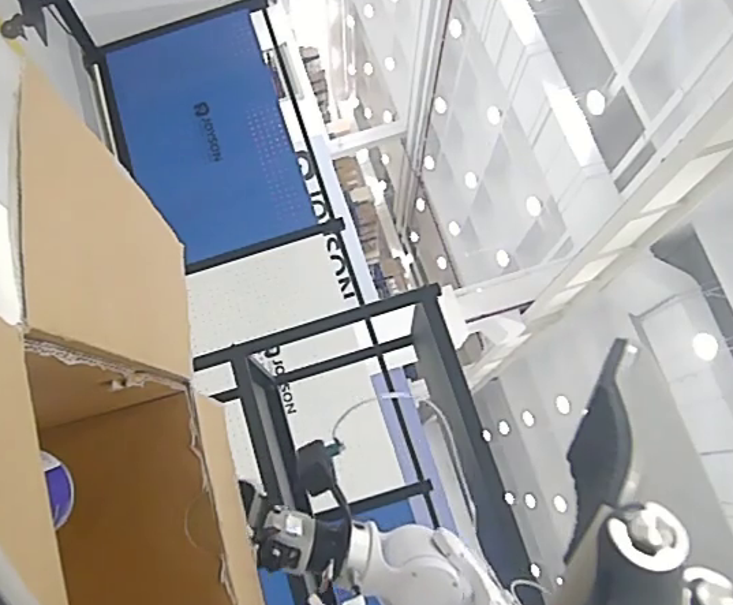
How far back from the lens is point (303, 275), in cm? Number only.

324.3

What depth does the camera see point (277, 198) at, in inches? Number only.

131.8

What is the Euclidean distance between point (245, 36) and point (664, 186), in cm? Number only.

331.8

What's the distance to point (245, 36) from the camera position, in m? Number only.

3.638

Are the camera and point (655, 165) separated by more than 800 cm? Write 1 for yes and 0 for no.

0

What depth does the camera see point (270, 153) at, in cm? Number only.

341.8

